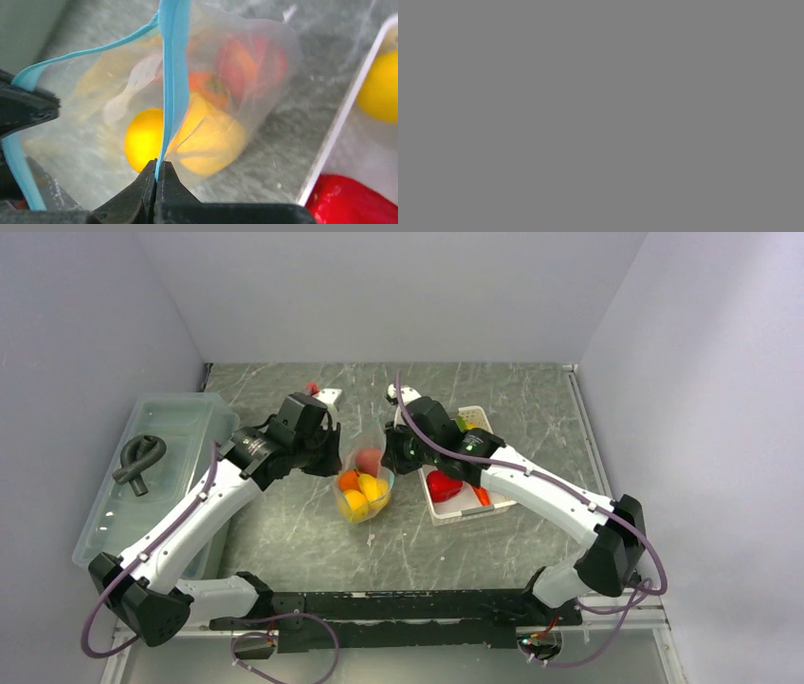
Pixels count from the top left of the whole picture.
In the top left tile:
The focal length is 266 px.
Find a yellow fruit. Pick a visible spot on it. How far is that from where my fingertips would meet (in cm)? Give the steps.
Where the fingertips would meet: pixel (160, 166), depth ≈ 14.9 cm
Yellow fruit: pixel (393, 86), depth ≈ 24.8 cm
Forward = object depth − fingertip depth = 24.8 − 14.9 = 9.9 cm
Right of the fingertips ≈ 21.6 cm
Down from the fingertips ≈ -6.3 cm
Distance = √(forward² + right² + down²) = √(9.9² + 21.6² + (-6.3)²) = 24.6 cm
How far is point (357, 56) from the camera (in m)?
0.320
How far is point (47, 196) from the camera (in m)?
0.471
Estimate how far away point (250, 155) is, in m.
0.357
